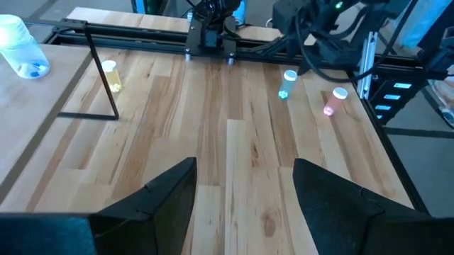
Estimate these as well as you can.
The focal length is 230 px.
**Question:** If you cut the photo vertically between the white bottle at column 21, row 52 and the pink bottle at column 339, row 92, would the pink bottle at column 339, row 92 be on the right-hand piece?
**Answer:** yes

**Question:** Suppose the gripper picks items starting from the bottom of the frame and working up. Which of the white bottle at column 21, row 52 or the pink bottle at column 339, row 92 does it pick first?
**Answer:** the pink bottle

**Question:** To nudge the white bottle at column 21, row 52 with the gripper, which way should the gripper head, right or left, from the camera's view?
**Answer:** left

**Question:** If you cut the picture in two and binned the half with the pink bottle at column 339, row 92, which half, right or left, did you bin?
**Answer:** right

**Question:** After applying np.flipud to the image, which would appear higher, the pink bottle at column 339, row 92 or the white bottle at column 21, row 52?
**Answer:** the pink bottle

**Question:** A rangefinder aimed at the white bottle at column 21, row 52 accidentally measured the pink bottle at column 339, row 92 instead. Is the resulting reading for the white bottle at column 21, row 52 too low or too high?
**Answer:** too high

